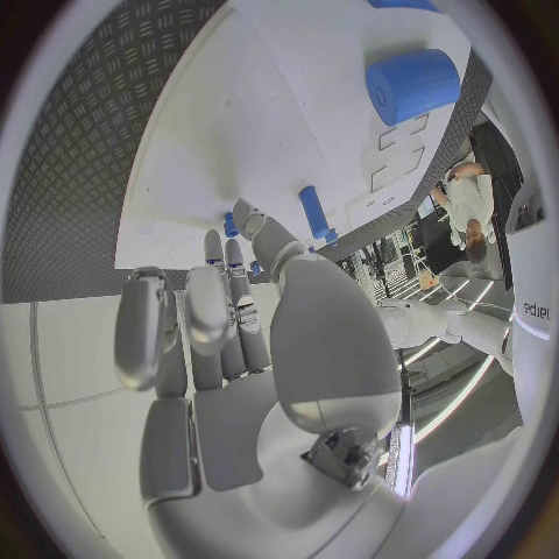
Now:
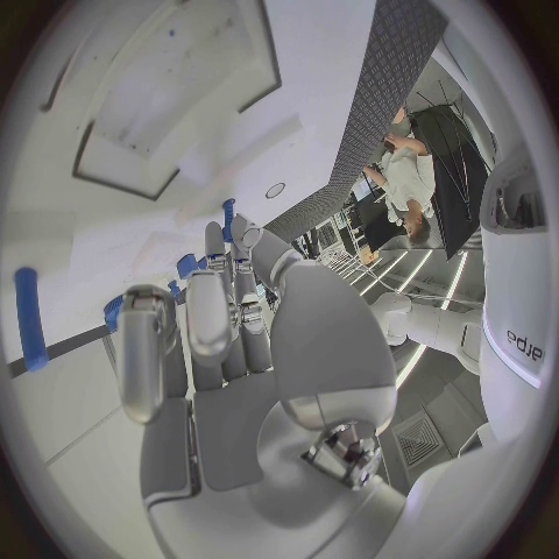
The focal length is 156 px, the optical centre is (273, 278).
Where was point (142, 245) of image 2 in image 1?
[328, 212]
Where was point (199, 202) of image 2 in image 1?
[363, 198]
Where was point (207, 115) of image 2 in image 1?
[395, 172]
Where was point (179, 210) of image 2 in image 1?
[355, 200]
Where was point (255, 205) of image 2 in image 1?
[375, 208]
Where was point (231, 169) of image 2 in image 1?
[382, 187]
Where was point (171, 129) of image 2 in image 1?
[389, 174]
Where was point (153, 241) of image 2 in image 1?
[332, 212]
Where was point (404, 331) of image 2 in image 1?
[458, 331]
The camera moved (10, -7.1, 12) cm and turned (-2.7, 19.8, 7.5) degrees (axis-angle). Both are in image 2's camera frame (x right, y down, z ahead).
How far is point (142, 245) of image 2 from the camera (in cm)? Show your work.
Same point in image 1: (328, 212)
Lens distortion: too large to triangulate
Depth ≈ 9.9 cm
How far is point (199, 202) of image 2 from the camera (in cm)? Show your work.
Same point in image 1: (363, 198)
Lens distortion: too large to triangulate
Depth ≈ 10.3 cm
